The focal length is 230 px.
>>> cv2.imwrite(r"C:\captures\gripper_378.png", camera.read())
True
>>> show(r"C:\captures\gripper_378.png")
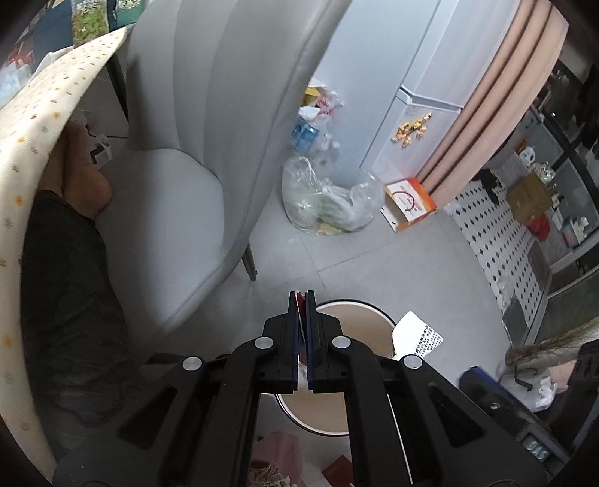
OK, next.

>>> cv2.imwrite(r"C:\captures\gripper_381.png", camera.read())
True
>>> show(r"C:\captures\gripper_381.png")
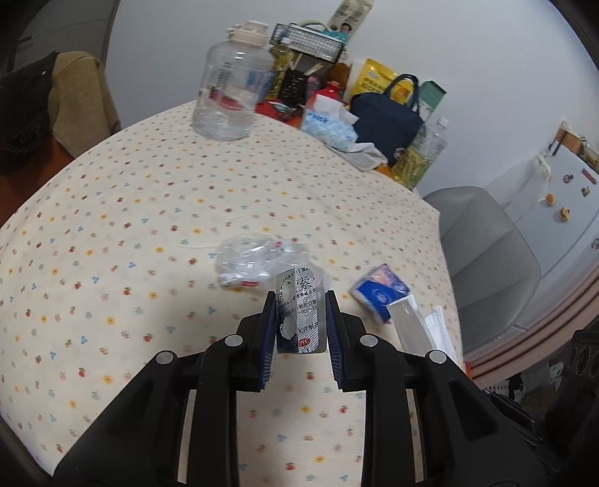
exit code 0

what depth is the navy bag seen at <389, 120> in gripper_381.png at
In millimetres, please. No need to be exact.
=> The depth is 553 millimeters.
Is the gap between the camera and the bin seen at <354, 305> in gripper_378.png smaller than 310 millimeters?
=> No
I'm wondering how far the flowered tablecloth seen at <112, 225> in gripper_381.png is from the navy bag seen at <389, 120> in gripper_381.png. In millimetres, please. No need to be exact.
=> approx 668 millimeters
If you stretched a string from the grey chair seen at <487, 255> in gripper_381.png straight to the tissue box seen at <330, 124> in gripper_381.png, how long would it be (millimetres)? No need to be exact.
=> 578 millimeters
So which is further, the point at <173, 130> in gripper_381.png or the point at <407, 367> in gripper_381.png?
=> Probably the point at <173, 130> in gripper_381.png.
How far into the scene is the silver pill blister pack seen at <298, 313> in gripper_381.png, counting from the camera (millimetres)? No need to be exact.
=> It's roughly 105 millimeters from the lens.
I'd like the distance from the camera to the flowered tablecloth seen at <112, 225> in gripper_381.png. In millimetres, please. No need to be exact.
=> Somewhere near 190 millimeters.
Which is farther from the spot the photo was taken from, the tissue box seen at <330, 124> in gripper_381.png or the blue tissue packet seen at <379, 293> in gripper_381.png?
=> That would be the tissue box.
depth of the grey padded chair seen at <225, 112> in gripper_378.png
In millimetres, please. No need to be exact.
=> Maybe 306 millimeters.
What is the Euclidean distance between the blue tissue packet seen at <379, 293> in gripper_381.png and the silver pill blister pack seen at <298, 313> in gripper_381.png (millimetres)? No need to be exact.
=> Somewhere around 173 millimeters.
